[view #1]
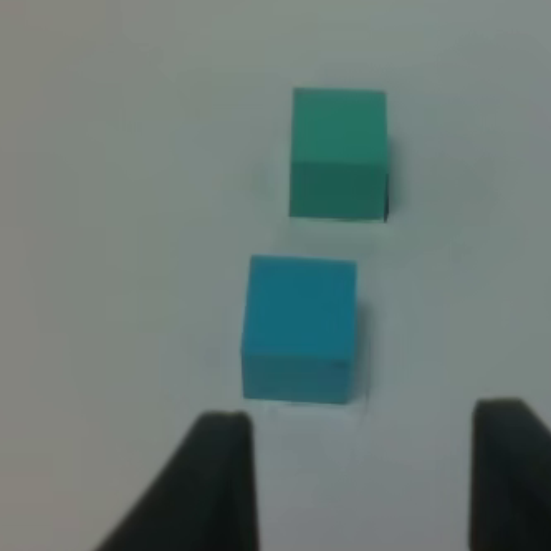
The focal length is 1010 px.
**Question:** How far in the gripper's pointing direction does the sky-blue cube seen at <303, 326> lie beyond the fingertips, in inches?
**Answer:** 8.7

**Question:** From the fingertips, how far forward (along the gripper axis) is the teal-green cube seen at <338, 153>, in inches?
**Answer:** 11.4

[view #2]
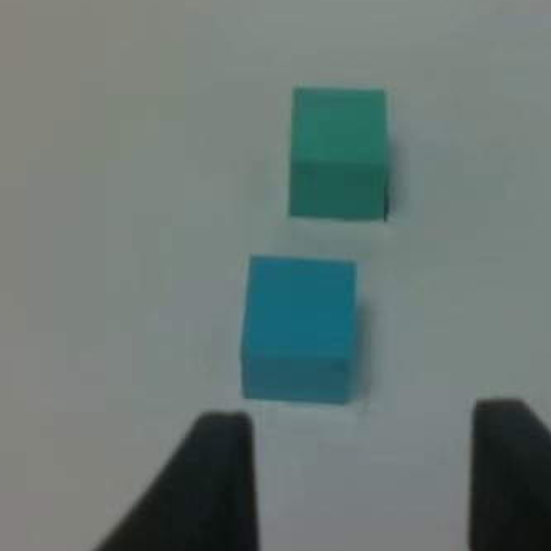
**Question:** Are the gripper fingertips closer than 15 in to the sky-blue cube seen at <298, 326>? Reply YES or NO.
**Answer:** YES

